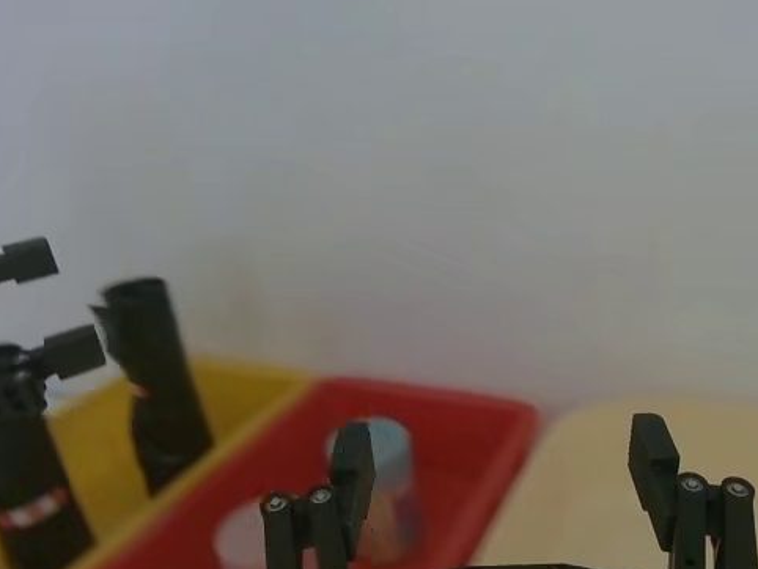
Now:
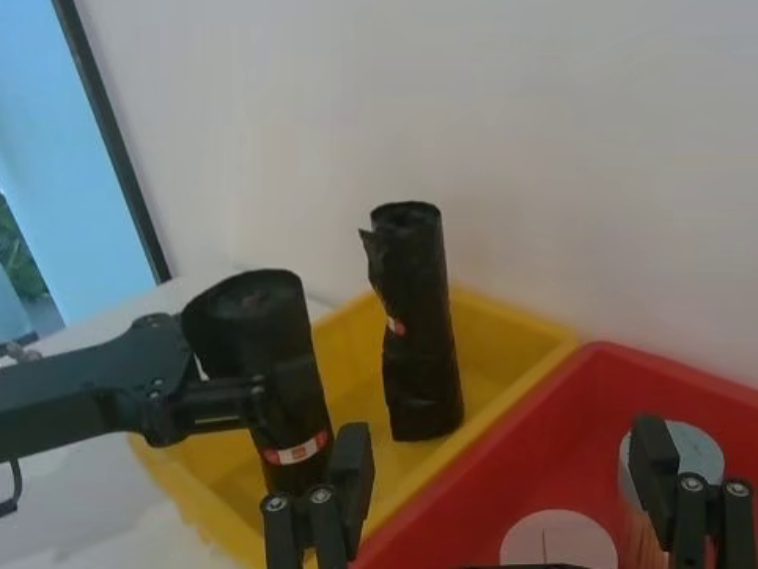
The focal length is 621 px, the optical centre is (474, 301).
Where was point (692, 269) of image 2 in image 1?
[386, 305]
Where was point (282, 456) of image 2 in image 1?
[14, 517]
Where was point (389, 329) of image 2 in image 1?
[133, 396]
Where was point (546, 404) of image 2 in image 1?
[281, 433]
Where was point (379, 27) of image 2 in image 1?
[105, 139]
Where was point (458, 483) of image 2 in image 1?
[197, 504]
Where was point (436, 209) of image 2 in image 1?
[164, 282]
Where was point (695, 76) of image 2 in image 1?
[352, 158]
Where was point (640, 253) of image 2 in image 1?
[348, 299]
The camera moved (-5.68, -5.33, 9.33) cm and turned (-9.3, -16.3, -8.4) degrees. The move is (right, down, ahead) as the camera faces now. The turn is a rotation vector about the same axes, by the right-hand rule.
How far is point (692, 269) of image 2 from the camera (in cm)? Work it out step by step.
Match in image 1: (386, 305)
Lens distortion: small
Without the rotation = (386, 305) rotated by (9.3, 16.3, 8.4) degrees = (572, 203)
Parallax in x = 572 - 692 = -120 px
Pixels from centre = 572 - 474 = 98 px
Depth = (focal length * move right - pixels from centre * move ahead) / parallax = (621 * (-5.68) - 98 * 9.33) / (-120) = (-3527.28 - 914.34) / (-120) = -4441.62 / (-120) = 37.0 cm
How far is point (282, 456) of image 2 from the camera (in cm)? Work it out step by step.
Match in image 1: (14, 517)
Lens distortion: small
Without the rotation = (14, 517) rotated by (9.3, 16.3, 8.4) degrees = (240, 341)
Parallax in y = 341 - 456 = -115 px
Pixels from centre = 341 - 301 = 40 px
Depth = (focal length * move down - pixels from centre * move ahead) / parallax = (621 * (-5.33) - 40 * 9.33) / (-115) = (-3309.93 - 373.2) / (-115) = -3683.13 / (-115) = 32.0 cm
